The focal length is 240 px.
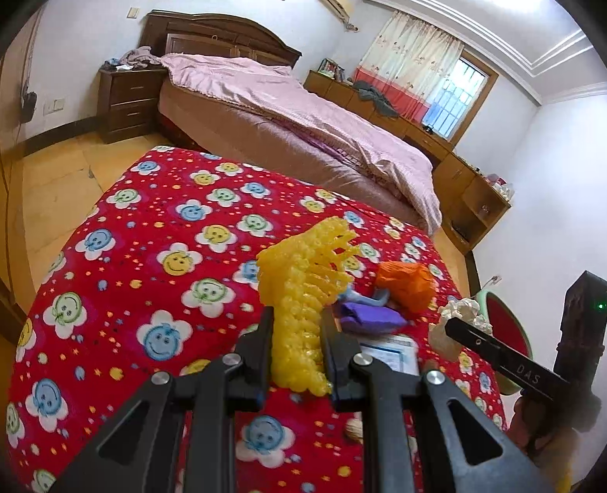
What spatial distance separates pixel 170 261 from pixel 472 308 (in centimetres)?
27.8

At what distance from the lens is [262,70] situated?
178.9cm

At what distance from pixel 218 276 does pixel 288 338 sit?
132 mm

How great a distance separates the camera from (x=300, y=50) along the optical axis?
2416 millimetres

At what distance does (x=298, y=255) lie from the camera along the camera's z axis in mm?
116

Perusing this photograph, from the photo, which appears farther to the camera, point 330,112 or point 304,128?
point 330,112

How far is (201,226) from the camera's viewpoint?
235 millimetres

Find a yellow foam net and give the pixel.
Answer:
[304,303]

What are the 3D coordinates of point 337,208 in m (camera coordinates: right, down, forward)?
(0.054, -0.061, 0.382)

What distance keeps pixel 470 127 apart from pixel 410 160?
7.579 feet

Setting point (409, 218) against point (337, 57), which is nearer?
point (409, 218)

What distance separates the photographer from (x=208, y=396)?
56 mm

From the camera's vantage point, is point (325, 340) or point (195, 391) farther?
point (325, 340)

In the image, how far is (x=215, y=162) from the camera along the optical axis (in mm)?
336

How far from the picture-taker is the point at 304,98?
1.636 meters

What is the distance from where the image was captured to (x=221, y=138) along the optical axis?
3.686 feet

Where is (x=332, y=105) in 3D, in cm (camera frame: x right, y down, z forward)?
(27.7, -135.8, 201.1)

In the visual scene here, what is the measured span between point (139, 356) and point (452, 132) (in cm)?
396.0
